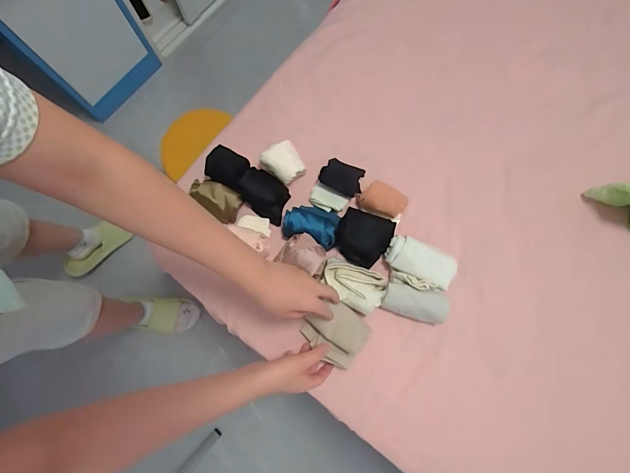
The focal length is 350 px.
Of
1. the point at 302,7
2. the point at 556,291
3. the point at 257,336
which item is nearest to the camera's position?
the point at 257,336

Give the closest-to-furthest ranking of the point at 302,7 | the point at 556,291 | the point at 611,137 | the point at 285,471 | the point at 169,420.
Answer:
the point at 169,420 < the point at 611,137 < the point at 556,291 < the point at 285,471 < the point at 302,7

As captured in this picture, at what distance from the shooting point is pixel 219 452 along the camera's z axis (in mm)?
1092

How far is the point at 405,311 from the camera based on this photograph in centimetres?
54.0

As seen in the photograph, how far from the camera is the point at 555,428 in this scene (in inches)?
26.08

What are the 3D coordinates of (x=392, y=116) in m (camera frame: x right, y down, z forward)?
(0.152, -0.236, 0.680)

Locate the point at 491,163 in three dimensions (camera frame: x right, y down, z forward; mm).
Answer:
(341, -142, 676)

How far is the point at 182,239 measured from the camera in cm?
35.6

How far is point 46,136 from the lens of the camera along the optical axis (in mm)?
253

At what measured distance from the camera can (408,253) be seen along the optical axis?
55.9 centimetres

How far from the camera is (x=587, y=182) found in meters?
0.656

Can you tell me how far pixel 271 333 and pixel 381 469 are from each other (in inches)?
29.74

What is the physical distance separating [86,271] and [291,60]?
0.938m

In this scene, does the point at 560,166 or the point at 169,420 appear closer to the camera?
the point at 169,420

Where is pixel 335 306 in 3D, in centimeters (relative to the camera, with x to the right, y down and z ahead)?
(3.2, 10.8, 54.7)

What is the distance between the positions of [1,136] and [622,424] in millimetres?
927

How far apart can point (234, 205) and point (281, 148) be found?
0.414 ft

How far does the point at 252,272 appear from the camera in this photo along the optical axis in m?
0.399

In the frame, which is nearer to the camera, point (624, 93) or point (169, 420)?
point (169, 420)

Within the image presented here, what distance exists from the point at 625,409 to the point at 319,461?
0.801 m

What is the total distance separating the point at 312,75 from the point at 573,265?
635 mm

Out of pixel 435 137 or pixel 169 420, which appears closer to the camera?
pixel 169 420

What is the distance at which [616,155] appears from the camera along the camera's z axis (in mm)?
648
